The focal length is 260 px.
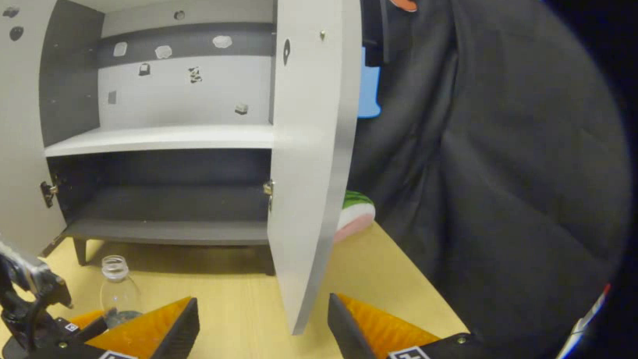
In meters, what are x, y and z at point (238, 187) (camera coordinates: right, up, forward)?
(-0.219, -0.024, 0.655)

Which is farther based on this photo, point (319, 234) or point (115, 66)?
point (115, 66)

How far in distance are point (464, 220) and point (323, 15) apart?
100.0 centimetres

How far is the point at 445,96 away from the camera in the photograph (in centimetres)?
85.1

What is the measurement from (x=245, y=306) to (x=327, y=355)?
0.642 feet

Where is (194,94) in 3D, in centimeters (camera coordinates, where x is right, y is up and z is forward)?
(-30.8, 25.9, 55.6)

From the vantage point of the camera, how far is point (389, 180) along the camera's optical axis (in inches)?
38.36

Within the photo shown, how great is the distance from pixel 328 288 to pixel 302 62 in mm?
483

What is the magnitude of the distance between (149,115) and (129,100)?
81 mm

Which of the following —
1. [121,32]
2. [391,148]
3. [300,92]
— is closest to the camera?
[300,92]

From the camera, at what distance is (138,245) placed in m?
0.510

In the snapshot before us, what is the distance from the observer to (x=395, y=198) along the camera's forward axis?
103.1cm

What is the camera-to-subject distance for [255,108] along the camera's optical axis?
2.042 ft

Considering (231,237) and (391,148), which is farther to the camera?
(391,148)

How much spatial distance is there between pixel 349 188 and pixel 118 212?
0.783 m

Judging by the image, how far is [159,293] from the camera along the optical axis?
386mm

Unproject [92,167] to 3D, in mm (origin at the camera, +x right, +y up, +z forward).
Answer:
(-604, 54, 469)

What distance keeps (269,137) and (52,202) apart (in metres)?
0.489

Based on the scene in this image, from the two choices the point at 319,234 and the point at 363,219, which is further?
the point at 363,219

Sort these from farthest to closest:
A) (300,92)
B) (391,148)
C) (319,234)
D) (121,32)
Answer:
(391,148) → (121,32) → (300,92) → (319,234)

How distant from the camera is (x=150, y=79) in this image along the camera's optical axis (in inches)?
19.57

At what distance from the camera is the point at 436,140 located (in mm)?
936

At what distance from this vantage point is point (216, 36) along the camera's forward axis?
0.517 metres
